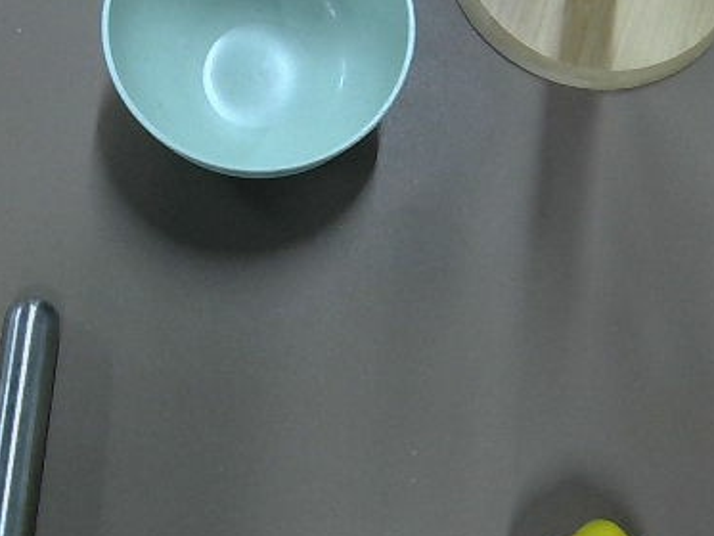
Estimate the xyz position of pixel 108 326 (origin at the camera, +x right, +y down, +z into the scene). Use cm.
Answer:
(-11.4, 2.7, 39.7)

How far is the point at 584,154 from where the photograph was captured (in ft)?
1.449

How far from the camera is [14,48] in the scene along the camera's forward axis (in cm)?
42.1

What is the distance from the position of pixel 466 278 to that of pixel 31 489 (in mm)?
216

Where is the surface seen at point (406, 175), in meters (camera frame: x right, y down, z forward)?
(0.023, -0.045, 0.429)

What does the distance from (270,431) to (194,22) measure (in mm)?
195

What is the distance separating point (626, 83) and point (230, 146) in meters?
0.196

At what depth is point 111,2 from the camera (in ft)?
1.214

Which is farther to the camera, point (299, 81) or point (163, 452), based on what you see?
point (299, 81)

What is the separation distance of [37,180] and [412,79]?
188mm

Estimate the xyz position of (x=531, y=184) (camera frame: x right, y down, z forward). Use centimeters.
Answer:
(8.3, -4.0, 43.5)

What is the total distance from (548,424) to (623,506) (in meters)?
0.048

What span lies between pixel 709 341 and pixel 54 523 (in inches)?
12.17

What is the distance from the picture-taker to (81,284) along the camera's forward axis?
400 mm

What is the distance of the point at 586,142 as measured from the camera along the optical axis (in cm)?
44.3

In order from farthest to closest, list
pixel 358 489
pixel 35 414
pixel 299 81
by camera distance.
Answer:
1. pixel 299 81
2. pixel 358 489
3. pixel 35 414

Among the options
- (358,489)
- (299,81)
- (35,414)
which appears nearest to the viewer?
(35,414)

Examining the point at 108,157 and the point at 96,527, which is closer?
the point at 96,527

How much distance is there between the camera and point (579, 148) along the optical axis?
442mm

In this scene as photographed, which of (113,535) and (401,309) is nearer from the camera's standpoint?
(113,535)

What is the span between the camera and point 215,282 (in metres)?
0.408

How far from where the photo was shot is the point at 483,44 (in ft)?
1.469

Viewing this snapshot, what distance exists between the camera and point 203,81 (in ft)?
1.369
